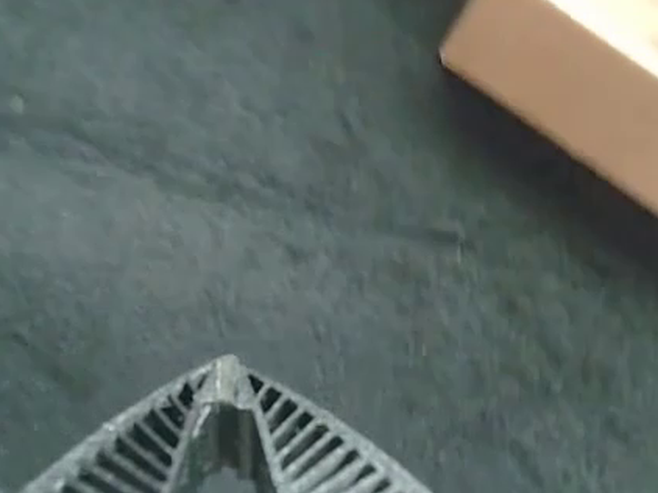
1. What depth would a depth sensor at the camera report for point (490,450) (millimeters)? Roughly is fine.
171 mm.
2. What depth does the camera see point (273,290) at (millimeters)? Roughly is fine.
168 mm.
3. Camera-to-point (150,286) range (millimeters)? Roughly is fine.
158 mm.
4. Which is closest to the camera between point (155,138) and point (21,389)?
Point (21,389).
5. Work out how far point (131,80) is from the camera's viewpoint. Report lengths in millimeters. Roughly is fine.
178 mm.
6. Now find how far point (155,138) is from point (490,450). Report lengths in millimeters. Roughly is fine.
111 mm.
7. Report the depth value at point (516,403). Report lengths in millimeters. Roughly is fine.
178 mm.
